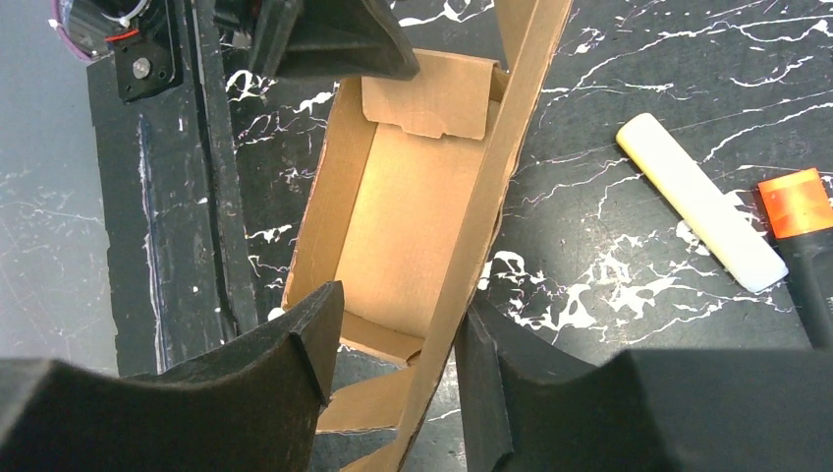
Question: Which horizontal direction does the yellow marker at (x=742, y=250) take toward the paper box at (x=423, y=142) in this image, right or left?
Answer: Left.

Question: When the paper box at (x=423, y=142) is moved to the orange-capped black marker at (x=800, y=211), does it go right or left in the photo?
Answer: Right.

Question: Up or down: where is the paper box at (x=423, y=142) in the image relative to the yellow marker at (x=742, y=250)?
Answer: Up.

